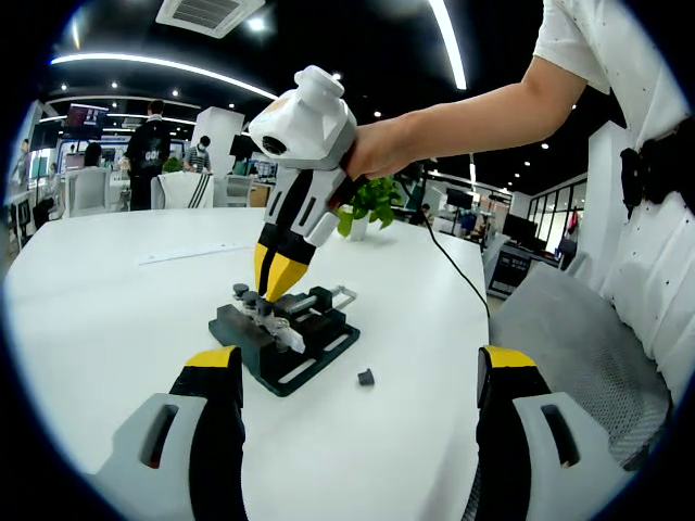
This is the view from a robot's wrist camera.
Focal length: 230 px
The loose stopper at (x=366, y=378) has a depth from the camera of 20.9 cm.
Along the camera's viewing axis, the spot at pixel (x=432, y=194) is 541.2 cm out.
The spot at pixel (x=425, y=337) is at a depth of 32.0 cm.
